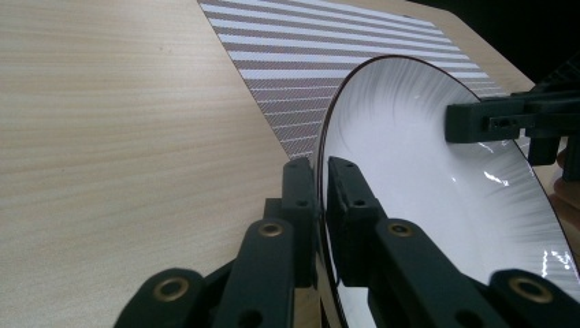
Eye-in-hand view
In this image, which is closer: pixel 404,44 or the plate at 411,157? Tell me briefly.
Looks like the plate at 411,157.
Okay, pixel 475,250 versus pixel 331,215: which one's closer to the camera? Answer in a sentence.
That would be pixel 331,215.
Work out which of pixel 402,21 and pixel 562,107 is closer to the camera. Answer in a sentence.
The closer one is pixel 562,107.
